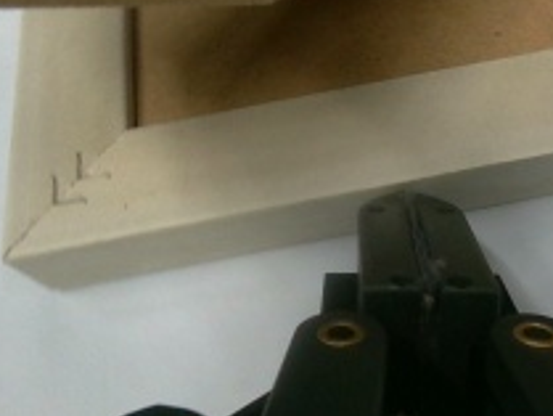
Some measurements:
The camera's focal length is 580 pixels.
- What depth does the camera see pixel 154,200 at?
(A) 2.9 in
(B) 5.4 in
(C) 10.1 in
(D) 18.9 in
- (B) 5.4 in
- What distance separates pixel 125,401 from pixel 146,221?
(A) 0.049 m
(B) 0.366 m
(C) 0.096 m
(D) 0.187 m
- (A) 0.049 m
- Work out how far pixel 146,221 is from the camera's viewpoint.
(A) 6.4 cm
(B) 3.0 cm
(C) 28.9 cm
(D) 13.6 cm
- (D) 13.6 cm
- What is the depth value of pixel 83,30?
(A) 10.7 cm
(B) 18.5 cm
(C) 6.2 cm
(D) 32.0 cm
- (B) 18.5 cm
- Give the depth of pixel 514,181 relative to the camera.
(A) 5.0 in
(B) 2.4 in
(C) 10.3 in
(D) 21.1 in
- (A) 5.0 in
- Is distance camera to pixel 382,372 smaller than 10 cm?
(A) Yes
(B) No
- (A) Yes
